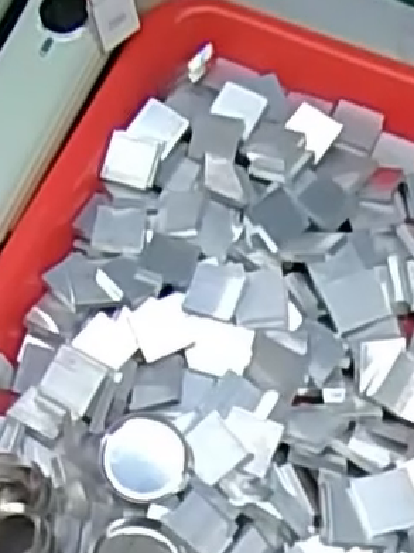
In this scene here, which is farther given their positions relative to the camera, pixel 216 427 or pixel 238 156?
pixel 238 156

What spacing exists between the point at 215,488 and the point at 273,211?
0.115 m

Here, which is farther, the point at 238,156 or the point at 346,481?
the point at 238,156

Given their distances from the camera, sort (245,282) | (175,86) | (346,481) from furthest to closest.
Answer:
1. (175,86)
2. (245,282)
3. (346,481)

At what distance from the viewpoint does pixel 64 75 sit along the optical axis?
0.384 meters

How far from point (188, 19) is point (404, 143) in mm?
105

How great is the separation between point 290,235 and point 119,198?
69mm

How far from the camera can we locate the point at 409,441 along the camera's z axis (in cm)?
33.8

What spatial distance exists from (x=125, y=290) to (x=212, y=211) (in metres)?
0.050

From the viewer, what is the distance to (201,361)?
0.353m

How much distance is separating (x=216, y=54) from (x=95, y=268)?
4.54 inches

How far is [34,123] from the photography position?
0.377 m

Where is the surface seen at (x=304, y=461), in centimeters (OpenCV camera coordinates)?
(3.4, 6.5, 33.1)

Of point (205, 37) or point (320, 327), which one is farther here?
point (205, 37)

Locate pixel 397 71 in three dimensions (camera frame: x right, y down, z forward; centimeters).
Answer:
(7.8, -8.4, 40.5)

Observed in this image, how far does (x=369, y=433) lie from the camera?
0.344 m

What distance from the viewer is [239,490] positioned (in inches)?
12.71

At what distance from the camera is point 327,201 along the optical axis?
385 mm

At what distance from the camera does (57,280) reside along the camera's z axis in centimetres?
35.8

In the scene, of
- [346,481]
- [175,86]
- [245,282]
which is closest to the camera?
[346,481]

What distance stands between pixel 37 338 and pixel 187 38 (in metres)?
0.146

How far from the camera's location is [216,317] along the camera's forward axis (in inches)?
13.91

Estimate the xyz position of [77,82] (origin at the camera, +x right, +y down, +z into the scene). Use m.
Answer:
(-0.053, -0.079, 0.386)
